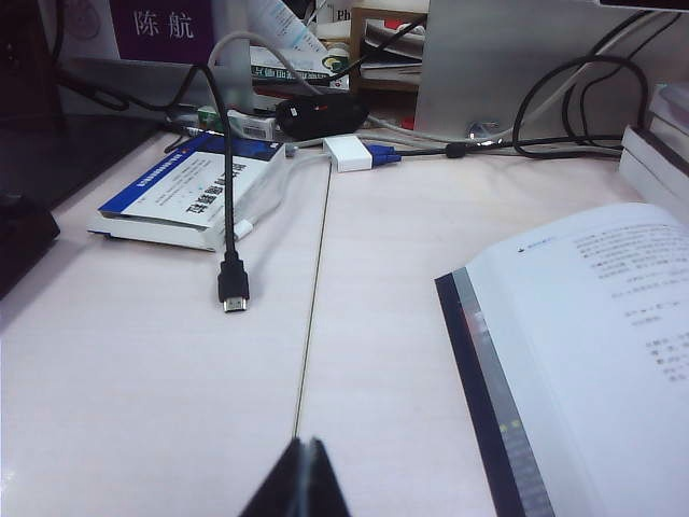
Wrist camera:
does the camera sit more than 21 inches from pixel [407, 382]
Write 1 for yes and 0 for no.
0
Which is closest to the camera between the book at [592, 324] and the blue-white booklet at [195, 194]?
the book
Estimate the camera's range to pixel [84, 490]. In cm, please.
approx. 22.1 centimeters
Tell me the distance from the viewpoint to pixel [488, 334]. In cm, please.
approx. 30.1 centimeters
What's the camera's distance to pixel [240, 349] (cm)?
approx. 29.7 centimeters
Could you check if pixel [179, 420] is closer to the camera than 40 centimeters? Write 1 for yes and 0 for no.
1
